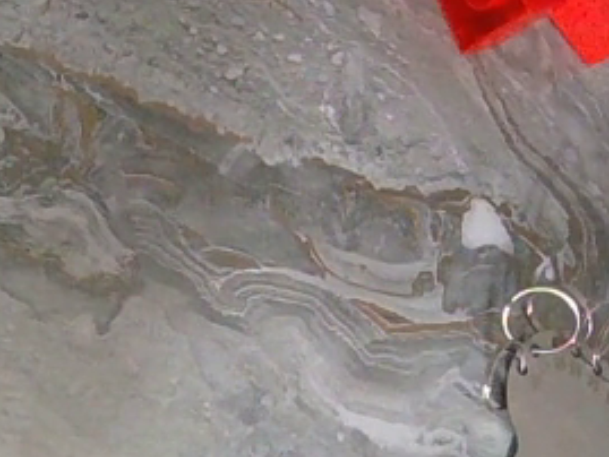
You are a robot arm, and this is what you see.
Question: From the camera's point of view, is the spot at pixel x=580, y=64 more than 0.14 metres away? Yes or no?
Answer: yes

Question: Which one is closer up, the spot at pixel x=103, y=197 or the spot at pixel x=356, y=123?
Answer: Pretty sure it's the spot at pixel x=103, y=197.

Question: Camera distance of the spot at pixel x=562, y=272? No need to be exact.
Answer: The camera is 0.31 metres from the spot at pixel x=562, y=272.

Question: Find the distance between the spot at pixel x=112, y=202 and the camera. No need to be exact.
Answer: About 0.23 metres from the camera.

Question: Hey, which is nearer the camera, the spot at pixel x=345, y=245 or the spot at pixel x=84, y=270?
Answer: The closer one is the spot at pixel x=84, y=270.

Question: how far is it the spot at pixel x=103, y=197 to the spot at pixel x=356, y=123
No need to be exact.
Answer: 0.09 metres or so.

